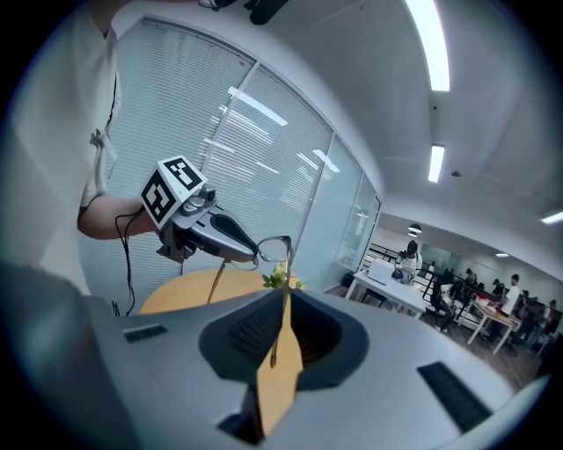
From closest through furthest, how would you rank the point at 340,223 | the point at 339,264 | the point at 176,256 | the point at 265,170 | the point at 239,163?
the point at 176,256
the point at 239,163
the point at 265,170
the point at 340,223
the point at 339,264

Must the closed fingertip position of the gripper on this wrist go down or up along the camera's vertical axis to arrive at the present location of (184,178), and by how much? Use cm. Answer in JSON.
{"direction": "up", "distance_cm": 11.4}

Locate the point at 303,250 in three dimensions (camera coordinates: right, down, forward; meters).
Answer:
(0.219, 0.335, 1.599)

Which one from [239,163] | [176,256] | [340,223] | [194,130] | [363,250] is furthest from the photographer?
[363,250]

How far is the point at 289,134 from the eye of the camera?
3.441 ft

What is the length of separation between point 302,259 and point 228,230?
4.947 ft

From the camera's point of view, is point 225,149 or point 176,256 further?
point 225,149

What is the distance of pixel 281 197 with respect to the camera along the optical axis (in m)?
1.186

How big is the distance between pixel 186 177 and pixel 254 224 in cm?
94.4

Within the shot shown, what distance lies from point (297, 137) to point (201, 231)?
126.7cm

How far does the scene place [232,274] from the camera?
901 mm

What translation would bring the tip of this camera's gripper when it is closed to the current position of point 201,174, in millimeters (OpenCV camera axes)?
(-136, -136, 87)

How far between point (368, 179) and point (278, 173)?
2132 millimetres

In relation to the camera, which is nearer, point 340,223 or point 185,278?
point 185,278

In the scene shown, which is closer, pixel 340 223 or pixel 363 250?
pixel 340 223

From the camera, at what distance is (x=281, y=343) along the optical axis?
18.91 inches

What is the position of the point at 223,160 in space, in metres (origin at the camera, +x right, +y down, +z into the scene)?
(-0.423, -0.431, 0.804)

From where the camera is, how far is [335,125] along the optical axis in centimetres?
135.7

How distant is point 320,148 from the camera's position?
1313mm

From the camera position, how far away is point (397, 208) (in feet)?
10.668

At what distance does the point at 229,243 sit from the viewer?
0.584 feet

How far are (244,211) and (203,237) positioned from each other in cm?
87.5

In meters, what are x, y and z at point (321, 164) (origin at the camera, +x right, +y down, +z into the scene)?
(0.397, -0.662, 1.392)

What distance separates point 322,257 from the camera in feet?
6.364

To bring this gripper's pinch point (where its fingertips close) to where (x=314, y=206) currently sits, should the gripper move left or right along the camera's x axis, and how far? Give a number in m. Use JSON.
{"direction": "right", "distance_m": 0.332}

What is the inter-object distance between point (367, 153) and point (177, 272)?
3.070 metres

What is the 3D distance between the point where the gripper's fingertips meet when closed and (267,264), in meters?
1.253
